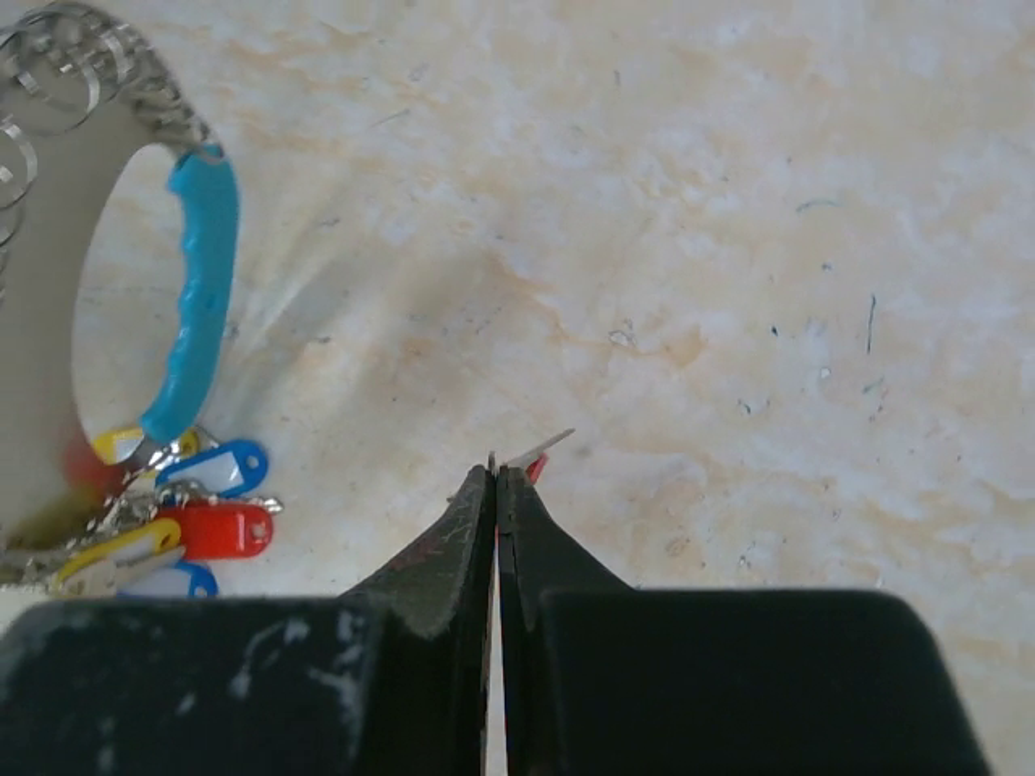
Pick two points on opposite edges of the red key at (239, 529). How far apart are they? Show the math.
Real size ≈ 3.6 cm
Endpoints: (181, 532), (273, 528)
Apparent size = √((273 − 181)² + (532 − 528)²) = 92 px
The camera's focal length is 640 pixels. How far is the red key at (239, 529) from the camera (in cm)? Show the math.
Distance = focal length × real size ÷ apparent size = 640 × 3.6 ÷ 92 = 25.0 cm
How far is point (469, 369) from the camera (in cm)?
26.8
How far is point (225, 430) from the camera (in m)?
0.272
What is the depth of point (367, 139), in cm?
28.7
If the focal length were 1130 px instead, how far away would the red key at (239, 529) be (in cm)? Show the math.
Distance = focal length × real size ÷ apparent size = 1130 × 3.6 ÷ 92 = 44.2 cm
